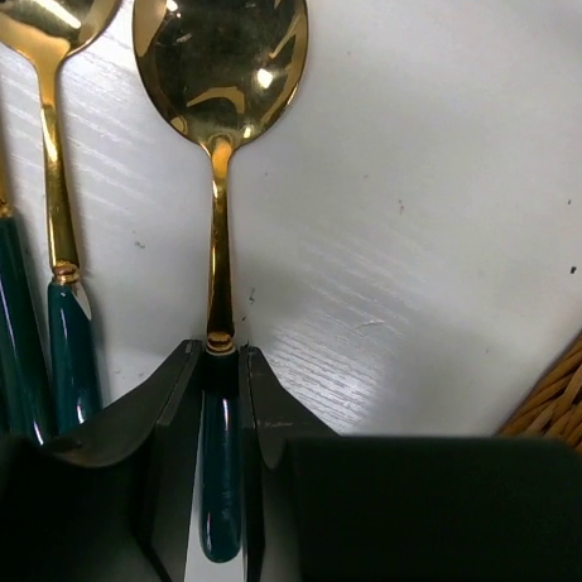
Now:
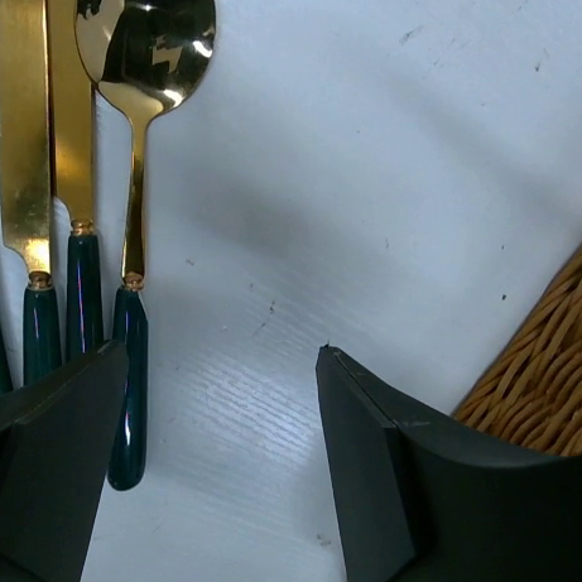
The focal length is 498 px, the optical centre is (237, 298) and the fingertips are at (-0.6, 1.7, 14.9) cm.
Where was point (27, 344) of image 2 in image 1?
out of view
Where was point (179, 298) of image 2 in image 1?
[131, 289]
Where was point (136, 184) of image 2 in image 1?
[54, 150]
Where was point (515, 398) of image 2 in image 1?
out of view
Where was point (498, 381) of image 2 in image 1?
[566, 382]
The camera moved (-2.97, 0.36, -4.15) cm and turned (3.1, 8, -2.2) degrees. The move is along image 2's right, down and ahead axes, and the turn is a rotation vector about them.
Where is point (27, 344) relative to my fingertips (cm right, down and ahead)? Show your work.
Match in image 1: out of view, so can't triangulate
Estimated depth ≈ 16.7 cm
Right of the camera = (x − centre x) × depth ÷ focal length = (27 − 237) × 16.7 ÷ 498 = -7.0 cm
Down from the camera = (y − centre y) × depth ÷ focal length = (344 − 298) × 16.7 ÷ 498 = 1.5 cm
Offset = (right, down, depth) − fingertips = (-7.0, 1.5, 16.7) − (-0.6, 1.7, 14.9) = (-6.4, -0.2, 1.8) cm
Would closing now pinch that exact spot? no
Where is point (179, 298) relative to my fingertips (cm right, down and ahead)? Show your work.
Match in image 1: (131, 289)
Lens distortion: small
Corrected for the turn = (131, 289) rotated by (-3.1, -8, 2.2) degrees = (55, 311)
Disparity in x = 55 − 179 = -124 px
Pixels from centre = 55 − 237 = -182 px
Depth = (focal length × move right − pixels from centre × move ahead) ÷ disparity = (498 × (-2.97) − (-182) × (-4.15)) ÷ (-124) = (-1479.06 − 755.3) ÷ (-124) = -2234.36 ÷ (-124) = 18.0 cm
Right of the camera = (x − centre x) × depth ÷ focal length = (179 − 237) × 18.0 ÷ 498 = -2.1 cm
Down from the camera = (y − centre y) × depth ÷ focal length = (298 − 298) × 18.0 ÷ 498 = 0.0 cm
Offset = (right, down, depth) − fingertips = (-2.1, 0.0, 18.0) − (-0.6, 1.7, 14.9) = (-1.5, -1.7, 3.1) cm
Would closing now pinch that exact spot? no
